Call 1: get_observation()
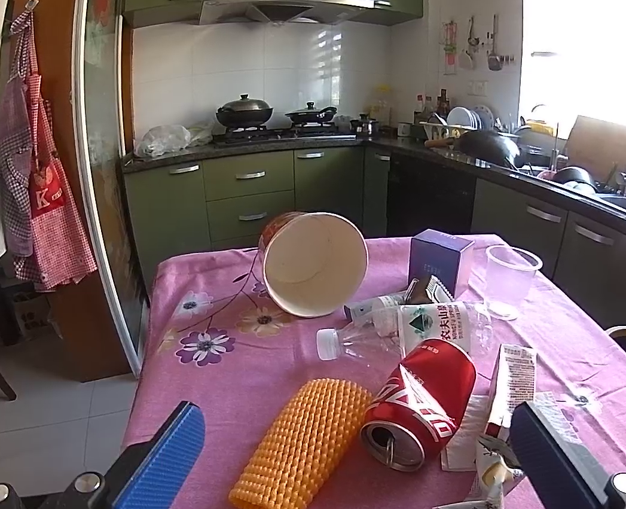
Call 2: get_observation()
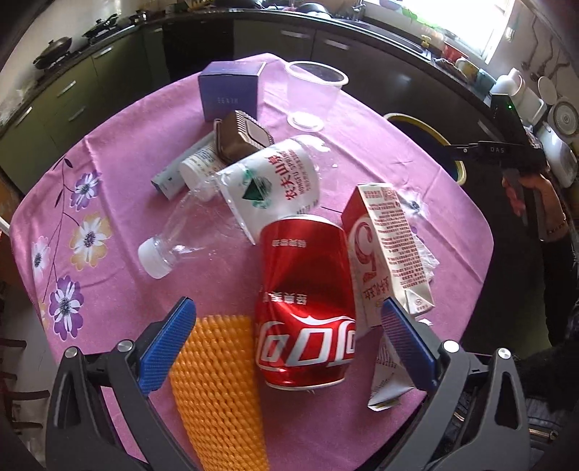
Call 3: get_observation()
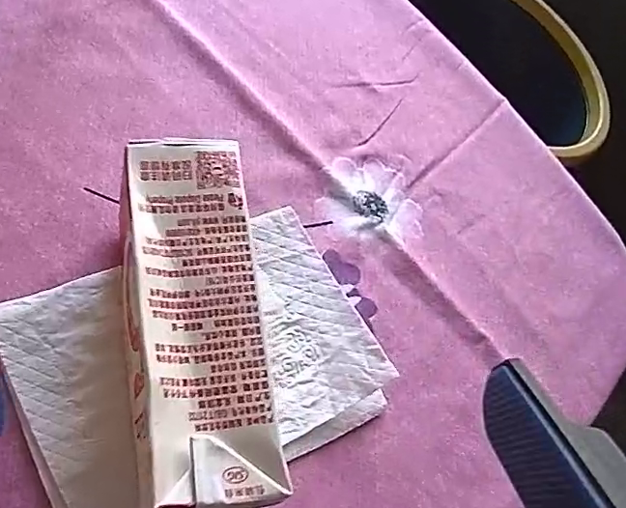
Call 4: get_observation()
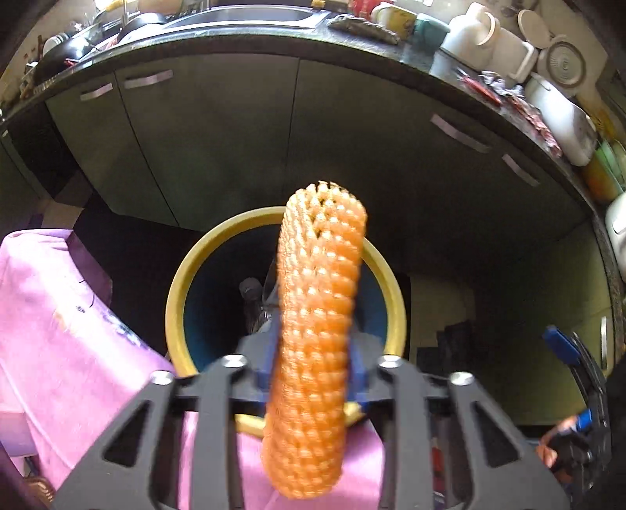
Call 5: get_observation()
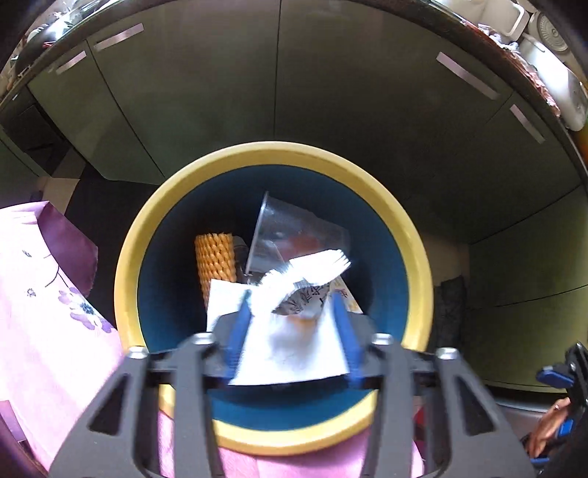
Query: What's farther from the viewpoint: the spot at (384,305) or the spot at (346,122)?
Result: I think the spot at (346,122).
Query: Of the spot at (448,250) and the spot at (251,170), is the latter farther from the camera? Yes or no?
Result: no
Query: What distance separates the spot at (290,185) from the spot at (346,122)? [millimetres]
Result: Looks like 295 millimetres.
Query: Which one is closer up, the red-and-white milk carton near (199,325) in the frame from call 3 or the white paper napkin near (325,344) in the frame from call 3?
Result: Going with the red-and-white milk carton.
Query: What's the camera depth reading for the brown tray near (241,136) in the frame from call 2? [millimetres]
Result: About 162 millimetres.
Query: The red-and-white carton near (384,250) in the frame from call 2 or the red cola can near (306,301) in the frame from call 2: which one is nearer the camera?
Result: The red cola can sits closer.
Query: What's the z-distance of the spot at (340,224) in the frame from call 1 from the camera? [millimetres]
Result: Close to 445 millimetres.
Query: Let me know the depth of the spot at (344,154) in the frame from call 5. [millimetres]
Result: Roughly 490 millimetres from the viewpoint.
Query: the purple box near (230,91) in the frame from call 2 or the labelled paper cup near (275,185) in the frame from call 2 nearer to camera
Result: The labelled paper cup is closer to the camera.
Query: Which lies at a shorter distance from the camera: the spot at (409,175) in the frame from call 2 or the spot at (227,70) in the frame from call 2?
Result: The spot at (227,70) in the frame from call 2 is closest.
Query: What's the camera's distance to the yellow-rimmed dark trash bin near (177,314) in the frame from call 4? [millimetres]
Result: 196 millimetres, roughly.
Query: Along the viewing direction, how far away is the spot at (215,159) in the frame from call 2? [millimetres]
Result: Approximately 171 millimetres.
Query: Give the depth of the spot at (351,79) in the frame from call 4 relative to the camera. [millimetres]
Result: 297 millimetres from the camera.
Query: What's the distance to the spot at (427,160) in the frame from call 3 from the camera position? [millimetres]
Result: It's 291 millimetres away.
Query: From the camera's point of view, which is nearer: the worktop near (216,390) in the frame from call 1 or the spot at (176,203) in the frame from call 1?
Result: The worktop near (216,390) in the frame from call 1 is closer.
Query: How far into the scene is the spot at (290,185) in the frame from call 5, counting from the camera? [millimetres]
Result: I'd estimate 191 millimetres.
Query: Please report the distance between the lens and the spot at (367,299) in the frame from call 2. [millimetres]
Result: Around 165 millimetres.
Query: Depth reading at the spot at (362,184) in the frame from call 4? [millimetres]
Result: About 514 millimetres.
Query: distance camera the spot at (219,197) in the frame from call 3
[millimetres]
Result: Estimated at 179 millimetres.
